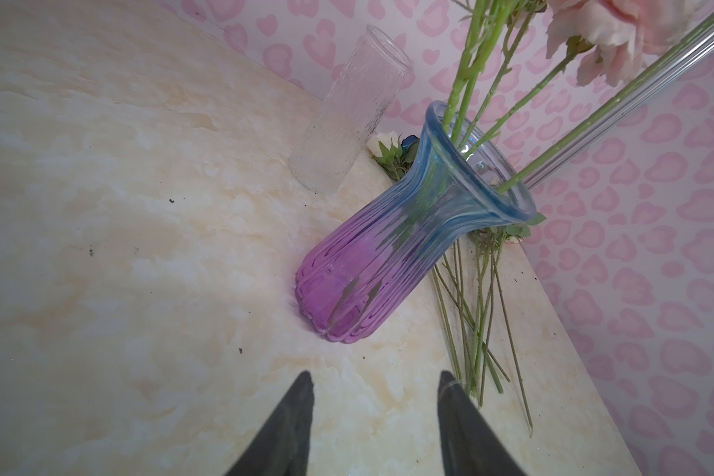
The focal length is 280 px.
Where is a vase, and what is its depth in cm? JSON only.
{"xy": [363, 269], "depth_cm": 23.2}
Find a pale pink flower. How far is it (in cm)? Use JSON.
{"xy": [633, 20], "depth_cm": 15.3}
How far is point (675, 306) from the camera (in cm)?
59.3
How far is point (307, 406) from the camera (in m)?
0.084
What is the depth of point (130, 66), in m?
0.334
